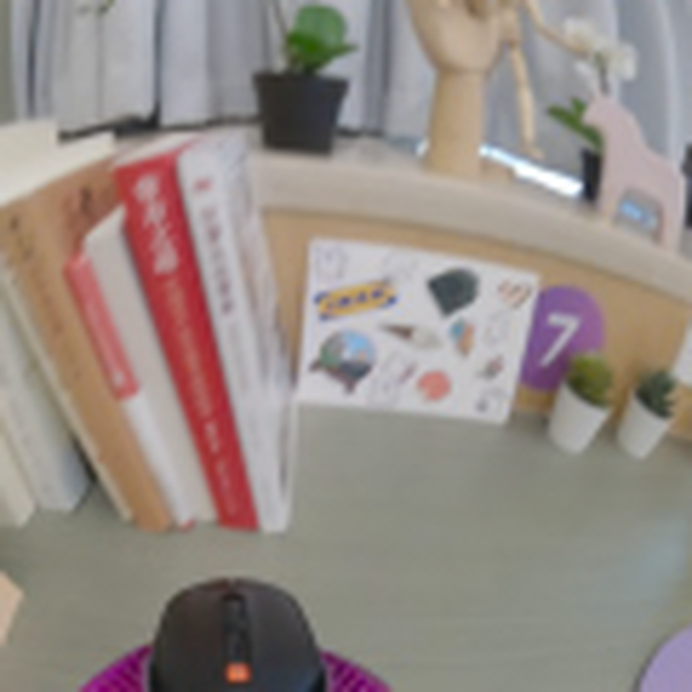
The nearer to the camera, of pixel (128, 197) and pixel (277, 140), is pixel (128, 197).
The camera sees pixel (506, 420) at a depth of 49.2 cm.
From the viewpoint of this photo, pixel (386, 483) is 38.7 cm away.
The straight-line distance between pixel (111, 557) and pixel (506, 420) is 38.8 cm.
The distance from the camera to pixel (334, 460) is 40.0 cm.
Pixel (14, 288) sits 21.5 cm from the camera.
